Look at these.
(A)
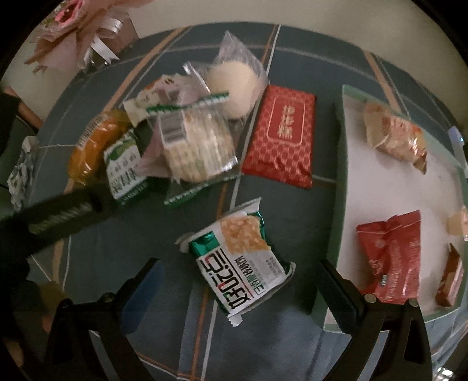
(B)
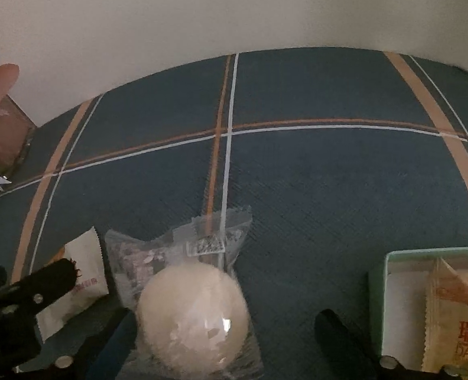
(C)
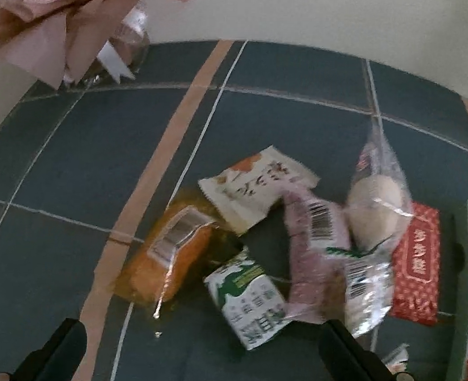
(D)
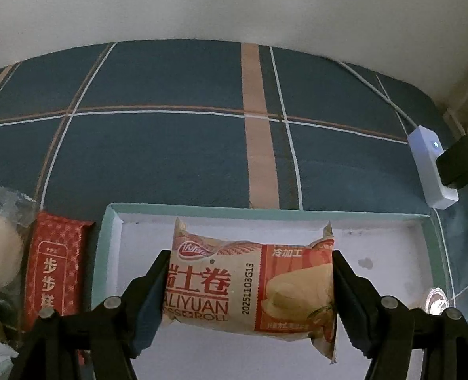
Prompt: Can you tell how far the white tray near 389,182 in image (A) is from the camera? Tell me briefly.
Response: Close to 14.8 cm.

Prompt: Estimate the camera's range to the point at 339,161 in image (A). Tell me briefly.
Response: Depth: 15.8 cm.

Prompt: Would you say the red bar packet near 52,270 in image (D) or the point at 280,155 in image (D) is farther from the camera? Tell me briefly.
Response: The point at 280,155 in image (D), by depth.

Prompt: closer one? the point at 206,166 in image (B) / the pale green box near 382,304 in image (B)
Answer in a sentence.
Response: It looks like the pale green box near 382,304 in image (B) is nearer.

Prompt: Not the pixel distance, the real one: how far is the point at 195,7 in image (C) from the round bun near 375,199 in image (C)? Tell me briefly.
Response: About 44.3 cm.

